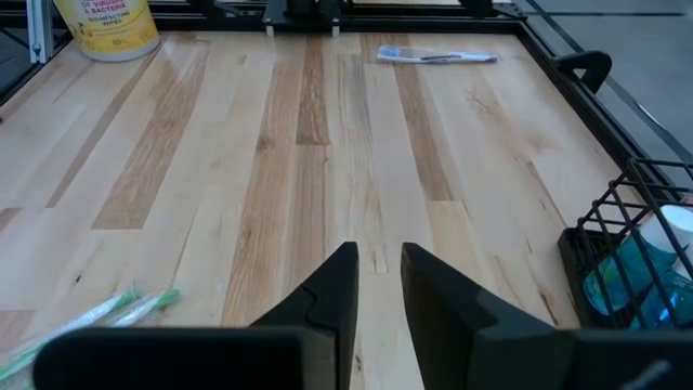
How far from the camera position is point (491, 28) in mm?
596

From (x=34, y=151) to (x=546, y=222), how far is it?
0.535 metres

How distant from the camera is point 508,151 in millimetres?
400

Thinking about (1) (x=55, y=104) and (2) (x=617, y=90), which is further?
(2) (x=617, y=90)

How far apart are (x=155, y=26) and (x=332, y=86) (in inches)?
11.67

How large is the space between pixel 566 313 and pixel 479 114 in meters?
0.261

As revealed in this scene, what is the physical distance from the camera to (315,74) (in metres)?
0.498

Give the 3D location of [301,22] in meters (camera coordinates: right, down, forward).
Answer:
(-0.073, -0.280, 0.564)

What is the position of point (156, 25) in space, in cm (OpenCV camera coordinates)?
(-31.0, -27.7, 56.7)

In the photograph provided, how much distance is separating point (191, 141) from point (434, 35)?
431 millimetres

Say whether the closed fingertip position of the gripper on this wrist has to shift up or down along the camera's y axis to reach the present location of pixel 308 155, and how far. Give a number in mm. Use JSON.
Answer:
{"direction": "up", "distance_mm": 63}

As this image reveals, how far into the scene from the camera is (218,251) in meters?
0.302

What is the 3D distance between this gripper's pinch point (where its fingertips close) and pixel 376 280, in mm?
187

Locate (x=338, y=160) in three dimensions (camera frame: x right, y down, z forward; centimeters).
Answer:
(-0.9, -3.8, 38.1)

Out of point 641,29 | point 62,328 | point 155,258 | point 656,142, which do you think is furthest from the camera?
point 641,29

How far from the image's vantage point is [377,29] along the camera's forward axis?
59.0cm

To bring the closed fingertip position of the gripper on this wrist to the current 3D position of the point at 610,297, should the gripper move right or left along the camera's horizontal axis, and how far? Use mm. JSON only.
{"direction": "right", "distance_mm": 179}

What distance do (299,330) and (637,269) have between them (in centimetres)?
28.0

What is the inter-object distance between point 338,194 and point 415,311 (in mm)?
264

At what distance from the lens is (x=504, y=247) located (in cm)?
31.4

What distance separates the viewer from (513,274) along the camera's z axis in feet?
0.971

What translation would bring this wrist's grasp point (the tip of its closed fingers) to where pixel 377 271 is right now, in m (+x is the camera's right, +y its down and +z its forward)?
(0.015, 0.045, 0.185)

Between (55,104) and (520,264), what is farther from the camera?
(55,104)

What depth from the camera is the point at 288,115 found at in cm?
43.3

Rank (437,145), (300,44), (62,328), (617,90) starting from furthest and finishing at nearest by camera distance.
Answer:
(617,90), (300,44), (437,145), (62,328)

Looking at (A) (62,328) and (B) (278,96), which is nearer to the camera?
(A) (62,328)

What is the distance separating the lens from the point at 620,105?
198.1cm
